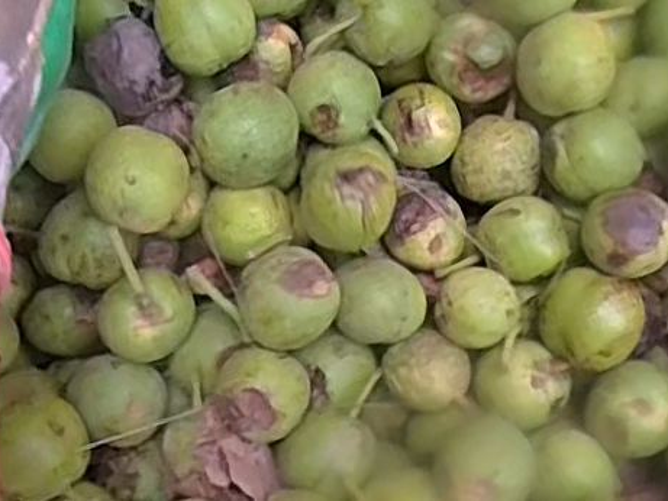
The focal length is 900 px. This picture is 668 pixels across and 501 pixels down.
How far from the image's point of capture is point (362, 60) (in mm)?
433

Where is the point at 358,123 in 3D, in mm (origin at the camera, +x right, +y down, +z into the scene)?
(12, -61, 433)

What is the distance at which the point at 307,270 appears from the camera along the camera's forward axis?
0.409 meters

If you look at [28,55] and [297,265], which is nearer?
[28,55]

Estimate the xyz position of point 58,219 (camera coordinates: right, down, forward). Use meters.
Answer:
(-0.130, -0.015, 0.422)

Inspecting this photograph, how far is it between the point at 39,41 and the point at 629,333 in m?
0.283

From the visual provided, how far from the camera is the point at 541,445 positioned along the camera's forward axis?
422mm

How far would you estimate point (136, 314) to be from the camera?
16.09 inches

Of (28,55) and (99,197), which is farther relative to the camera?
(99,197)

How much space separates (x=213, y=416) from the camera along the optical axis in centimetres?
42.0

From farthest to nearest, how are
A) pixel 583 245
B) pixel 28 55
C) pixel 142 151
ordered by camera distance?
pixel 583 245 → pixel 142 151 → pixel 28 55

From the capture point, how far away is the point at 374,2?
1.374ft

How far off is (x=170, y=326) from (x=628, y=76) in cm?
25.7

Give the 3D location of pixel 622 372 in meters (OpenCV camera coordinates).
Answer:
(0.135, 0.057, 0.421)

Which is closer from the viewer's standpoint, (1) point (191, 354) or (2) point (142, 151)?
(2) point (142, 151)

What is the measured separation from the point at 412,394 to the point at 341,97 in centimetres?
14.7

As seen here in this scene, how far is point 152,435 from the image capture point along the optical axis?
44.1 centimetres

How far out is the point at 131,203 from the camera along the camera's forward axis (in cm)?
39.1

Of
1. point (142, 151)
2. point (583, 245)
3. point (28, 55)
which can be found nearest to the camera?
point (28, 55)

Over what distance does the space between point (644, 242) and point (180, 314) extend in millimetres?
215

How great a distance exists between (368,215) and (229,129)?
2.92 inches

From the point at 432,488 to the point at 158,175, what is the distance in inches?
7.42

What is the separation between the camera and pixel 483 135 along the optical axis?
449mm
